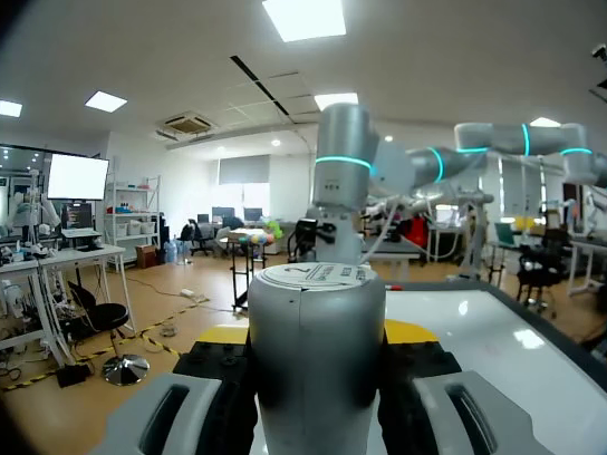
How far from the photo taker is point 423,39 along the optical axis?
57.16 inches

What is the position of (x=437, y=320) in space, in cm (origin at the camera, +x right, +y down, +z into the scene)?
(32.0, 23.0, 47.3)

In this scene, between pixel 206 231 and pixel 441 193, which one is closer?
pixel 441 193

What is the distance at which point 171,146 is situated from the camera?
4.553 m

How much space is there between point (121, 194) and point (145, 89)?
93.24 inches

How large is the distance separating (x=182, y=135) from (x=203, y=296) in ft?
11.166

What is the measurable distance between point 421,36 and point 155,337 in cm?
353.4

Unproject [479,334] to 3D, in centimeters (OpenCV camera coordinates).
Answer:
(37.3, 23.7, 36.7)

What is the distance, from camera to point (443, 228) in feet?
12.423

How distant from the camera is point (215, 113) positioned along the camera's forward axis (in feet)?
10.913

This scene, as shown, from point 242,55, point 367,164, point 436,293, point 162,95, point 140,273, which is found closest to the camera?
point 367,164

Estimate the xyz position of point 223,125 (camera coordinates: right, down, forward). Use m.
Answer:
(-1.514, -1.877, 3.932)

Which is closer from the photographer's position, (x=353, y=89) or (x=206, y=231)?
(x=353, y=89)

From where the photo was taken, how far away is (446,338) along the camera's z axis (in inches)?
15.16

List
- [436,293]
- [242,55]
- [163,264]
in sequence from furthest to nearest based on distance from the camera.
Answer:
1. [163,264]
2. [242,55]
3. [436,293]

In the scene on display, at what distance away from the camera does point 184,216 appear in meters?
5.216

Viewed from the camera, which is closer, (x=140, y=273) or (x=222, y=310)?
(x=222, y=310)

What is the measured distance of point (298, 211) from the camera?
5056 mm

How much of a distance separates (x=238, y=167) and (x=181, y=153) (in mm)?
1535

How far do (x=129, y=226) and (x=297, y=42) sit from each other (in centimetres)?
401.7

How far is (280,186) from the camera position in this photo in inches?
201.21

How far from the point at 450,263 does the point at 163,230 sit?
5947 millimetres

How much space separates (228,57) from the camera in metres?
1.898
